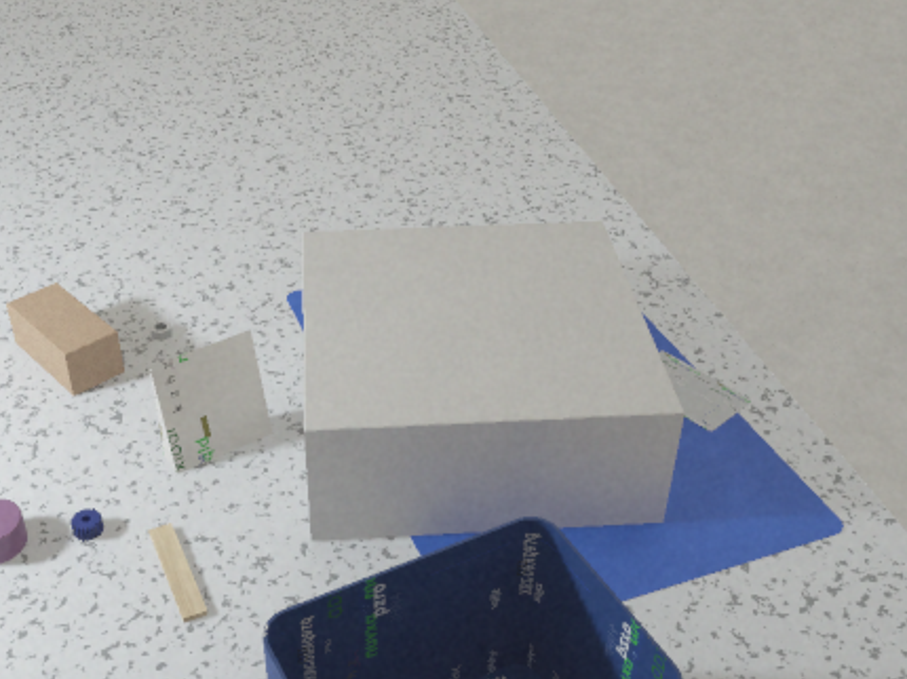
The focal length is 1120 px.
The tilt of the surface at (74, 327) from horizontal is 0 deg.
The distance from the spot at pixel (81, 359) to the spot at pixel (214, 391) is 12.8cm.
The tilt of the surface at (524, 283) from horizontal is 0 deg.
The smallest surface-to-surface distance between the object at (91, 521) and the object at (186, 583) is 3.1cm.
